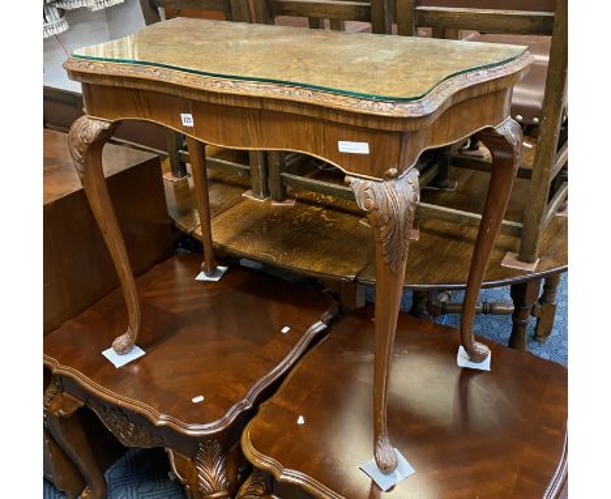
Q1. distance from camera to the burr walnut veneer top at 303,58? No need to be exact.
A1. ~156cm

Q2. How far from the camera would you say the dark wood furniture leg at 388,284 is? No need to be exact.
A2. ~145cm

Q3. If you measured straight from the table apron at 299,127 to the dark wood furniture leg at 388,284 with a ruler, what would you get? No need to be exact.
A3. ~30cm

